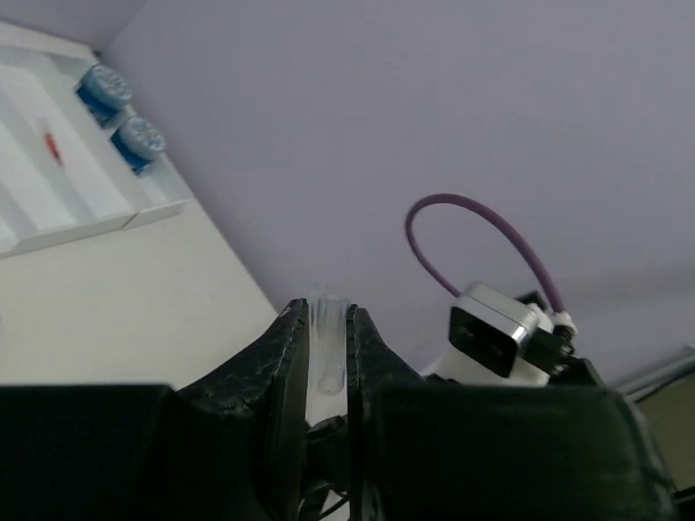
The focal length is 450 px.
Range to the spot at pixel (453,381)? Give it in meters. No need to be exact. Digits only. -> 0.26
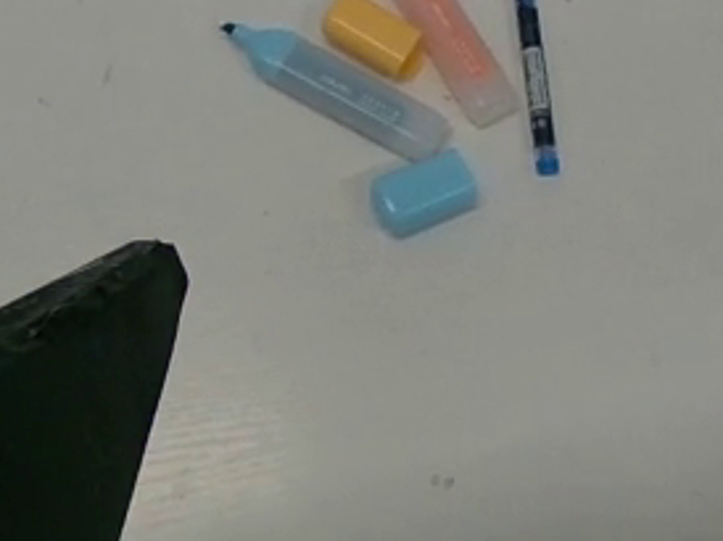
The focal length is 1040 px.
Range to the spot at pixel (629,122)? Give it in meters. No need to be exact. Digits only. -> 0.45
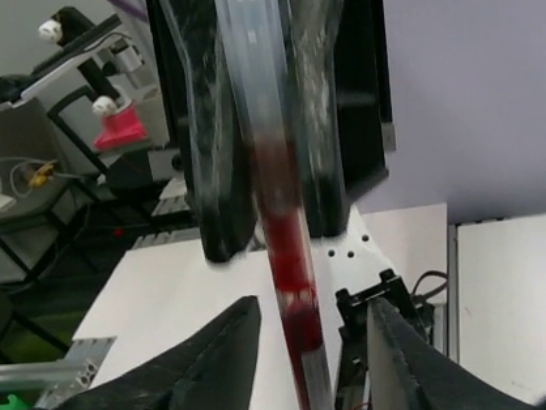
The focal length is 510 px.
Range to the spot at pixel (464,304)? Give it in meters. No need to be exact. Digits only. -> 0.59
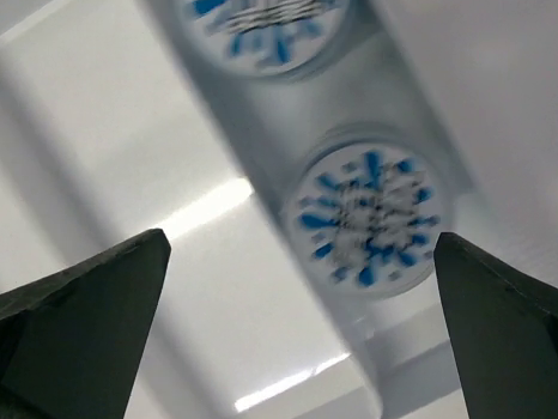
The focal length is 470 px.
Range to the spot at pixel (393,412)? Give it in meters. No need to be exact. Digits only. -> 0.25
